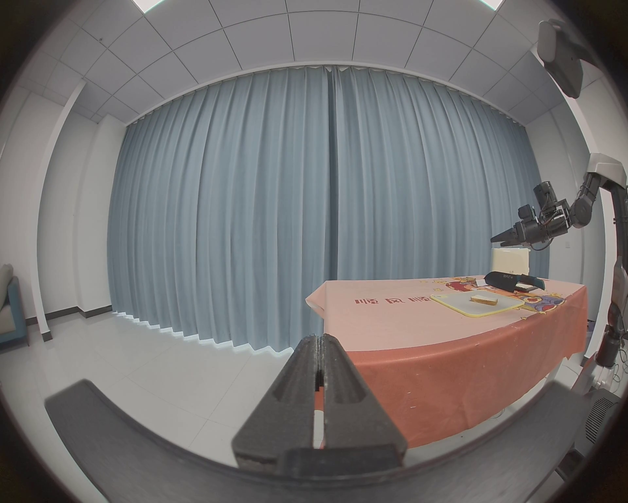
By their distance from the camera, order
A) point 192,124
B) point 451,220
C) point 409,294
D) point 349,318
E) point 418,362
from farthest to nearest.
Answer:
point 192,124 → point 451,220 → point 409,294 → point 349,318 → point 418,362

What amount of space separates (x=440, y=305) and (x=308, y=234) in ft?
3.31

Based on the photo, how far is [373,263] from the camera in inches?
50.54

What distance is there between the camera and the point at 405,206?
1.25 metres

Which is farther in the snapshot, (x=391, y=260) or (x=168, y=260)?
(x=168, y=260)

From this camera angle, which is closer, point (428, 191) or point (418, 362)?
point (418, 362)

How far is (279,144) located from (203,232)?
1.00 meters

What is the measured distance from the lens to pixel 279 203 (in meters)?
1.31

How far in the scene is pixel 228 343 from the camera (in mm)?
1385

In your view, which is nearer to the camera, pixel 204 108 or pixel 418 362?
pixel 418 362

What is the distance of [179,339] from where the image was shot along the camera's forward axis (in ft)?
4.32

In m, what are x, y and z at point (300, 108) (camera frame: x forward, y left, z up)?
(1.282, 0.118, 1.296)

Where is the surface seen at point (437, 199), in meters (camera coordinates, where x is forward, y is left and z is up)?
(1.234, -1.066, 0.432)

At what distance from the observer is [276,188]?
1.28m

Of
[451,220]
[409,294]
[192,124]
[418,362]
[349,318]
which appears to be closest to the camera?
[418,362]

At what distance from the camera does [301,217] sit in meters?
1.26

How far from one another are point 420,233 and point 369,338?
50.40 inches

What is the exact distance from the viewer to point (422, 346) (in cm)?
21.9

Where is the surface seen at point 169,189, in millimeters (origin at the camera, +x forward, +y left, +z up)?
(1339, 1442, 611)

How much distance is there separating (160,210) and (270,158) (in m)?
1.25

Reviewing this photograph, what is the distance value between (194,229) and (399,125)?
2.09 meters

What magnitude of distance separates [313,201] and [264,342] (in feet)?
4.14

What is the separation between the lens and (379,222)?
4.180 feet
